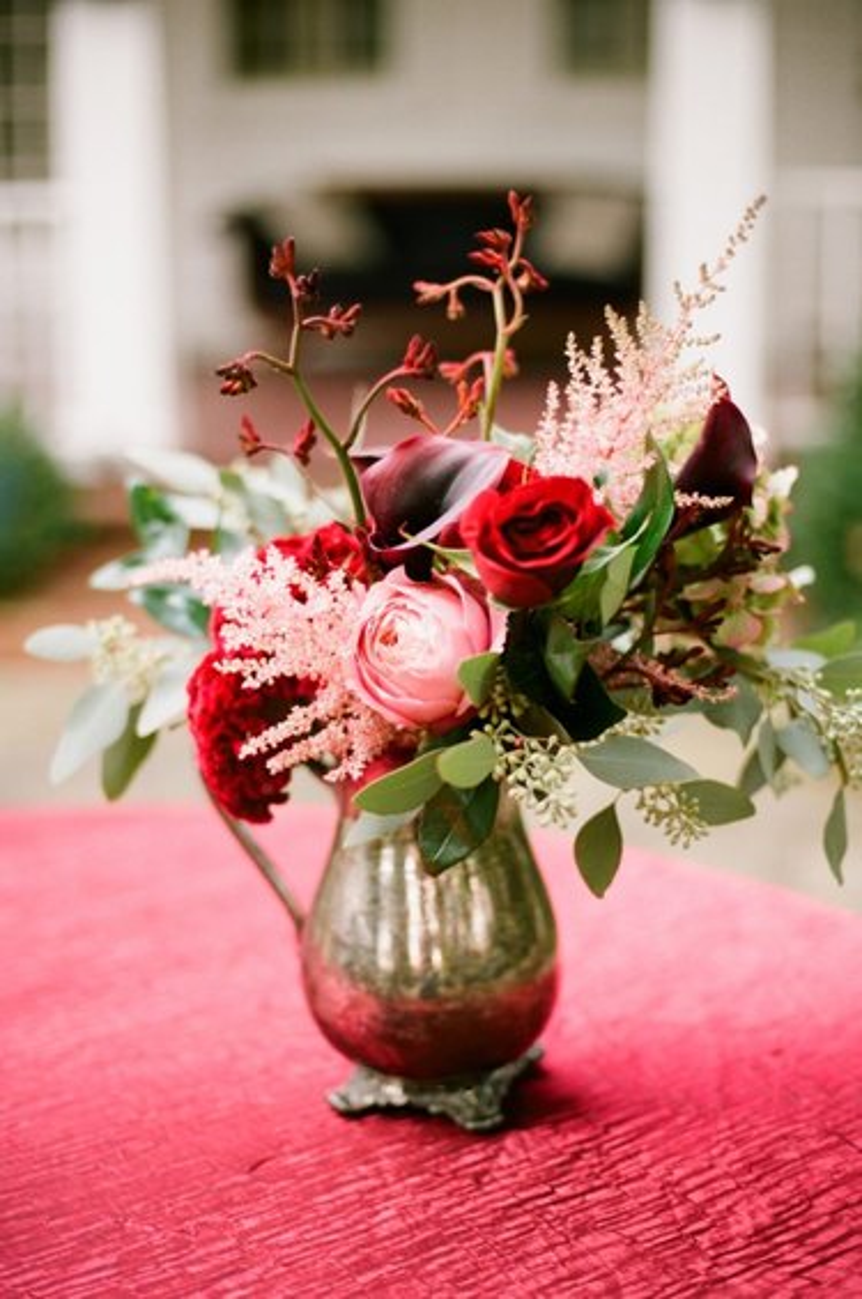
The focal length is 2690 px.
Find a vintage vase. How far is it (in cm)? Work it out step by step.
Pixel: (431, 971)
Edge pixels: (410, 828), (433, 1111)
Span in the image = √((433 − 410)² + (1111 − 828)²) = 284 px
Actual span ≈ 11.7 cm
Distance = focal length × actual span ÷ span in the image = 2690 × 11.7 ÷ 284 = 110.8 cm
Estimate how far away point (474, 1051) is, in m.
1.107
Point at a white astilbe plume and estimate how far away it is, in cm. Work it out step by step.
Pixel: (633, 391)
Edge pixels: (571, 474), (762, 198)
Span in the image = √((762 − 571)² + (474 − 198)²) = 336 px
Actual span ≈ 12.7 cm
Distance = focal length × actual span ÷ span in the image = 2690 × 12.7 ÷ 336 = 101.7 cm
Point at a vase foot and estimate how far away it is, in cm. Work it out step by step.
Pixel: (435, 1097)
Edge pixels: (327, 1097), (543, 1054)
Span in the image = √((543 − 327)² + (1097 − 1054)²) = 220 px
Actual span ≈ 9.2 cm
Distance = focal length × actual span ÷ span in the image = 2690 × 9.2 ÷ 220 = 112.5 cm
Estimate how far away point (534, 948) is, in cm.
111.7
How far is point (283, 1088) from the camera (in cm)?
116.9
